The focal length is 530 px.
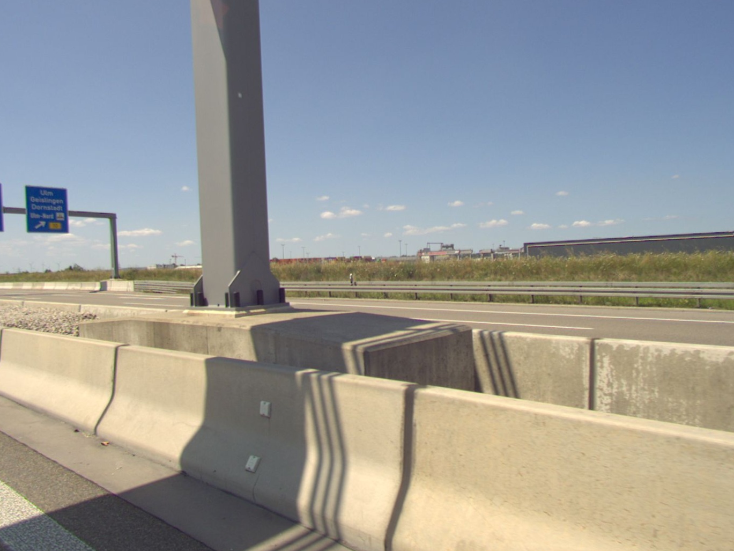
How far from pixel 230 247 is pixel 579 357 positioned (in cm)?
348

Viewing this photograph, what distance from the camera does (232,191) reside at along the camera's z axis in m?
5.54

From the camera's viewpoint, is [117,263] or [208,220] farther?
[117,263]

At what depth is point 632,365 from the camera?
4364 millimetres

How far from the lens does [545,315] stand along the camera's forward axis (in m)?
17.5

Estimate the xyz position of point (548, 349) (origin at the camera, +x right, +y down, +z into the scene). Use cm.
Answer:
(162, 64, 484)

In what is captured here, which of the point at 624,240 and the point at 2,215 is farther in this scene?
the point at 624,240

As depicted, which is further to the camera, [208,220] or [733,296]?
[733,296]

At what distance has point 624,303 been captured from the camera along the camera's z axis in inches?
815

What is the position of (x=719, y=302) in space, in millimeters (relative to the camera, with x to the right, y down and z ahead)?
(12180, 907, 18855)

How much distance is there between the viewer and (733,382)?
3968 mm

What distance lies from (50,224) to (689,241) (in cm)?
6313

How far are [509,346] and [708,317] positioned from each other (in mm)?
13849

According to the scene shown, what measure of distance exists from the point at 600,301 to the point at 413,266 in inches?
435

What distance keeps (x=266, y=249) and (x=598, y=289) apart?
58.2 feet

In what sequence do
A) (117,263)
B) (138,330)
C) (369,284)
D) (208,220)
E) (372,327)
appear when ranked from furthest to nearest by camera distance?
(117,263) > (369,284) > (138,330) > (208,220) > (372,327)

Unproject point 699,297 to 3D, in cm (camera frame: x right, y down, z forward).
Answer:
(1119, 72, 1834)

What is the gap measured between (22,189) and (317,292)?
33.9m

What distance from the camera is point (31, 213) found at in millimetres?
48281

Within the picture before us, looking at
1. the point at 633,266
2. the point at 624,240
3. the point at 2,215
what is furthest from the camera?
the point at 624,240

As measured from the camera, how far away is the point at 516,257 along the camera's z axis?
2631 cm

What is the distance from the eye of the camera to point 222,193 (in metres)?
5.57

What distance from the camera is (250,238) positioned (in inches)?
223
